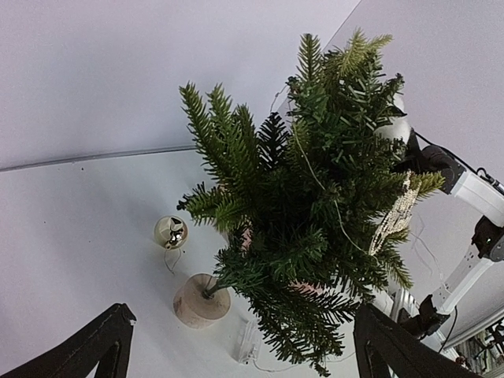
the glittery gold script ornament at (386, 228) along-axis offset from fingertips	7.3 cm
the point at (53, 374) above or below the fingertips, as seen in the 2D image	below
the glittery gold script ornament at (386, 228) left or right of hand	right
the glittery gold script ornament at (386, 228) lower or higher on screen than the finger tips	higher
